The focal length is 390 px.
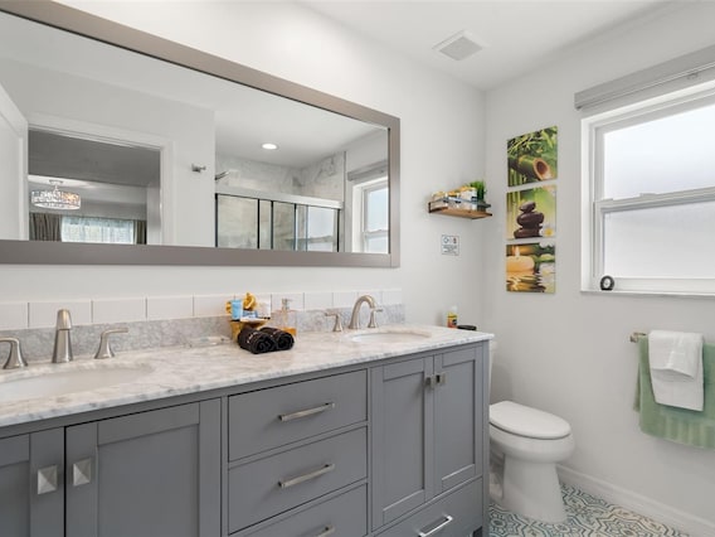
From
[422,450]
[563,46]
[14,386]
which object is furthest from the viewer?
[563,46]

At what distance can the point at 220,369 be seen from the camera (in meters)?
1.13

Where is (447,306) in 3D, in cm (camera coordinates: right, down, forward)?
(58, 24, 247)

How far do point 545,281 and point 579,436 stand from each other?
90cm

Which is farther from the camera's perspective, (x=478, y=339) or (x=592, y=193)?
(x=592, y=193)

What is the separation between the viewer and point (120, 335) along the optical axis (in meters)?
1.37

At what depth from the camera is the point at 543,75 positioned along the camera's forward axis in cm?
238

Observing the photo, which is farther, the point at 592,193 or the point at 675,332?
the point at 592,193

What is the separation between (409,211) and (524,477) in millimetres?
1513

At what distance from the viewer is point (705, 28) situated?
1753 millimetres

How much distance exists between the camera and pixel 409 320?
228 centimetres

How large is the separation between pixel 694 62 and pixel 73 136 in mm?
2596

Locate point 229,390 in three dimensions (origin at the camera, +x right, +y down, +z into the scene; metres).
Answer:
(-0.35, 0.33, 1.05)

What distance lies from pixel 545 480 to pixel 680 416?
0.67 m

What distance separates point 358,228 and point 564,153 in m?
1.32

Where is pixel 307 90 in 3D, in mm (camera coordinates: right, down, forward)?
(-239, -859, 1867)

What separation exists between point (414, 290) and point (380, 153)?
814 mm

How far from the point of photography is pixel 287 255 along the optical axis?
1.80 m

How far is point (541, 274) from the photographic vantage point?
2.36m

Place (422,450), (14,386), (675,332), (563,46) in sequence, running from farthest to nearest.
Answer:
1. (563,46)
2. (675,332)
3. (422,450)
4. (14,386)

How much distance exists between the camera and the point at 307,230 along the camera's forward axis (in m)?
1.89

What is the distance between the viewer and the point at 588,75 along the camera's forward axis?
217 cm
